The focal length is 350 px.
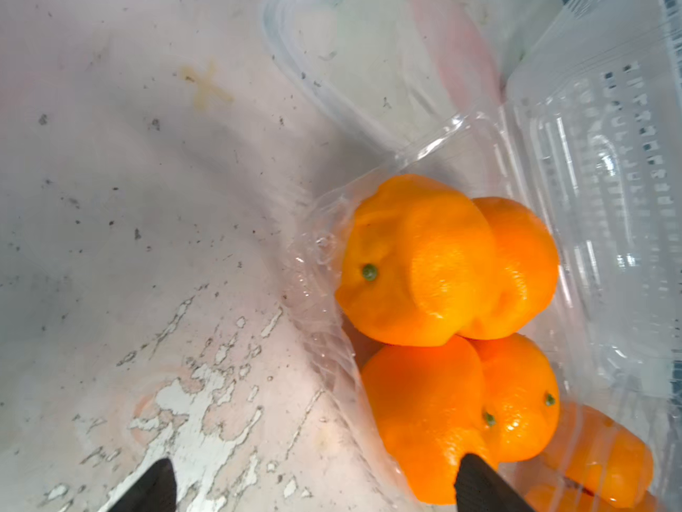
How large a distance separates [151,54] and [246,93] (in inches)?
1.69

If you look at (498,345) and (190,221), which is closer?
(190,221)

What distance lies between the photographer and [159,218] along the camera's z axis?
5.66 inches

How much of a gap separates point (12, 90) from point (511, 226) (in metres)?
0.211

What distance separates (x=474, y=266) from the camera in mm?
151

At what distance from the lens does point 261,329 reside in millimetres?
170

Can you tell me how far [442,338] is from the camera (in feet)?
0.511

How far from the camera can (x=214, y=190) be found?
15.8 centimetres

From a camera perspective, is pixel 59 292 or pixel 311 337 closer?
pixel 59 292

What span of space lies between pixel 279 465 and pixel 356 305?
8.8 centimetres

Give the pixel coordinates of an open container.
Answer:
[589, 203]

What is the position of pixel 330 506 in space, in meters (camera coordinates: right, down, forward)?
(-0.006, 0.125, 0.190)

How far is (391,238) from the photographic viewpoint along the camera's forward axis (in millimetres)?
142

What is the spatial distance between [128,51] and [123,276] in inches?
3.38

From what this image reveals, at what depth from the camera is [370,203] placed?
15.3 cm

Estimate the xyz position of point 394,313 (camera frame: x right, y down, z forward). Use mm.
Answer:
(21, 22, 146)

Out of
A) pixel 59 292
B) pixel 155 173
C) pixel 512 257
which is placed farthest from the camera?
pixel 512 257

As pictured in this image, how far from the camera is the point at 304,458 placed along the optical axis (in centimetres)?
18.1
